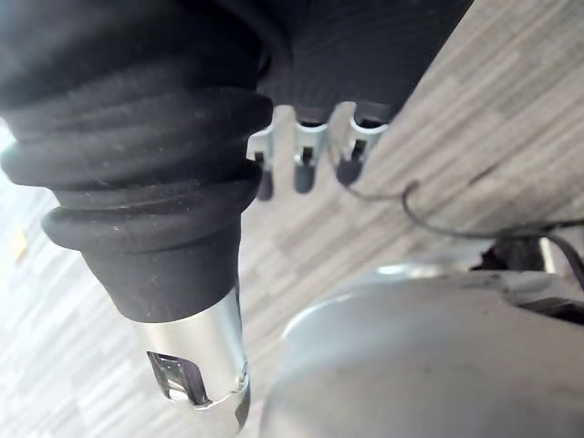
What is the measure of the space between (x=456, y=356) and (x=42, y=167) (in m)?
0.147

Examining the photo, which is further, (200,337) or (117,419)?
(117,419)

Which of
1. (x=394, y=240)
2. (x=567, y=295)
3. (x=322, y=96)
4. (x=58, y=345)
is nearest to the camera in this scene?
(x=322, y=96)

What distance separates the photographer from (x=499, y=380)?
100 mm

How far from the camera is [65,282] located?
99.0 cm

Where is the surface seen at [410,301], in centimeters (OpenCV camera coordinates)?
(7.9, 4.5, 17.5)

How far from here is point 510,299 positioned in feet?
0.513

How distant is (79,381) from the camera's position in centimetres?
89.7

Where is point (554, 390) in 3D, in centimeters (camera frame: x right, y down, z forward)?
(9.2, 5.4, 9.1)

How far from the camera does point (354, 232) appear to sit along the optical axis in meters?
0.571

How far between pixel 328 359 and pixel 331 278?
45.4cm

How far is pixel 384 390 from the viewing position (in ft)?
0.355

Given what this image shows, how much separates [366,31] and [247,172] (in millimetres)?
48

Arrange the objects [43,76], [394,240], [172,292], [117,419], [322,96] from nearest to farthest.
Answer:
[43,76] → [172,292] → [322,96] → [394,240] → [117,419]

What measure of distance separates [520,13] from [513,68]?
0.115m

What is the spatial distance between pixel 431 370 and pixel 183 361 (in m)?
0.097

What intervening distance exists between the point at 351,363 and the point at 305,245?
0.488 metres

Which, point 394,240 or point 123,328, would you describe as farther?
point 123,328

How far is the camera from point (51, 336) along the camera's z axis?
990 millimetres

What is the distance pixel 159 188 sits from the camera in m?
0.052

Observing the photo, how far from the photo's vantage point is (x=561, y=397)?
8.9 cm

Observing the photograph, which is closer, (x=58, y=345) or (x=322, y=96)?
(x=322, y=96)

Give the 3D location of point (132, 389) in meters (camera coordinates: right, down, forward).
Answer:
(-0.444, 0.462, 0.801)
